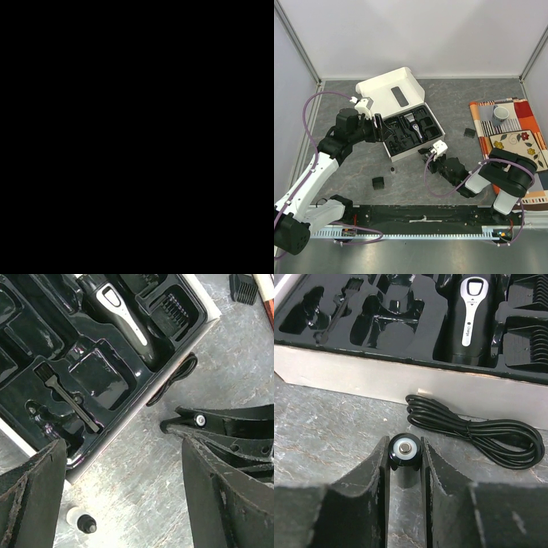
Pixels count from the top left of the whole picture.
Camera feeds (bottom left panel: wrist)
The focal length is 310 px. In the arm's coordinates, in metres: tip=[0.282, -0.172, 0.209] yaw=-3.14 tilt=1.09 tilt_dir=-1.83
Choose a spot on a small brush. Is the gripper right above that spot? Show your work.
Small brush: pixel (67, 400)
Spot straight below the gripper: (42, 447)
Gap right in the picture: about 0.011 m
Gap up in the picture: about 0.043 m
Picture right, in the arm's axes = (cos(yaw), sin(yaw)) = (cos(-3.14), sin(-3.14)) = (-1.000, -0.002)
Picture up, in the arm's axes = (-sin(yaw), cos(yaw)) = (0.002, -1.000)
Move = gap right * picture right + gap up * picture up = 0.011 * (-1.000, -0.002) + 0.043 * (0.002, -1.000) = (-0.011, -0.043) m
Goal = tip + move = (0.282, -0.172) + (-0.011, -0.043) = (0.271, -0.215) m
Length of the move = sqrt((-0.011)^2 + (-0.043)^2) = 0.044 m
Lined up (within 0.02 m)? 0.044 >= 0.02, so no
